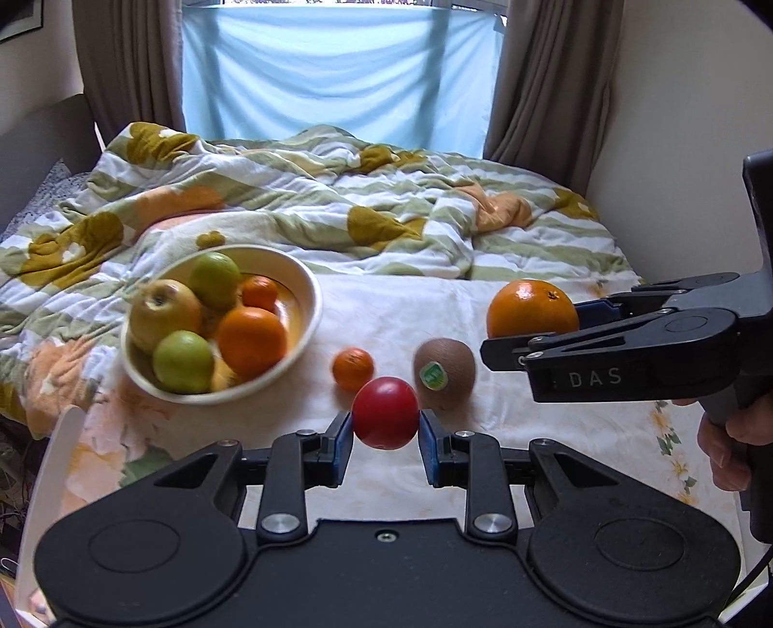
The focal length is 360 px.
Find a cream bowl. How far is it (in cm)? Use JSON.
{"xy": [275, 264], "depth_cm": 35.6}
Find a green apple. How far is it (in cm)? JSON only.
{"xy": [183, 361], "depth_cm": 23.9}
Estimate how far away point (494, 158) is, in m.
1.288
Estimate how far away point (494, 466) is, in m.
0.085
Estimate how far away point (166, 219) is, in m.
0.724
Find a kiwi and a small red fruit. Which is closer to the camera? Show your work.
Kiwi: at (444, 363), depth ≈ 27.0 cm
Small red fruit: at (385, 408), depth ≈ 13.6 cm
Compare the depths: 13.6 < 27.0
Closer to the camera: small red fruit
